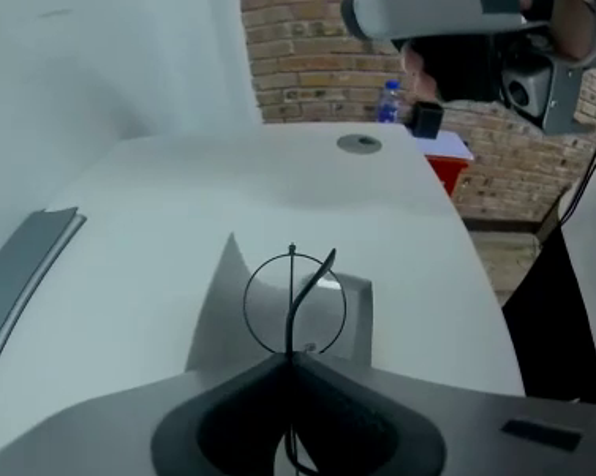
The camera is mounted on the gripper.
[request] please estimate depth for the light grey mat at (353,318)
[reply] 177 mm
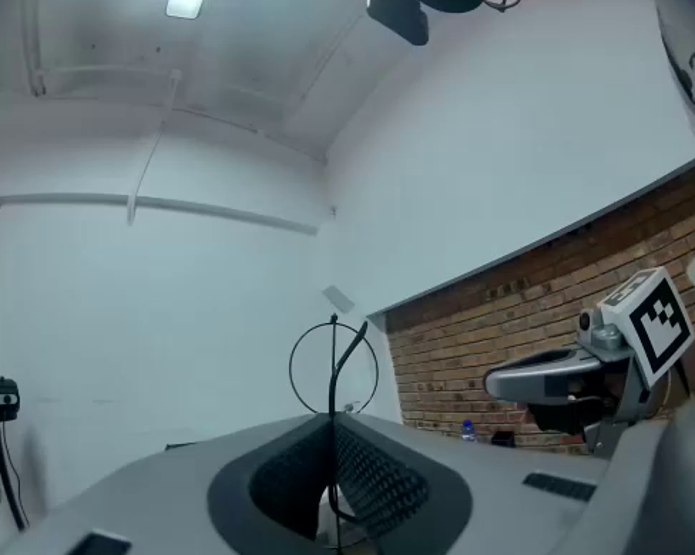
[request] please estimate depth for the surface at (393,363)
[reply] 1495 mm
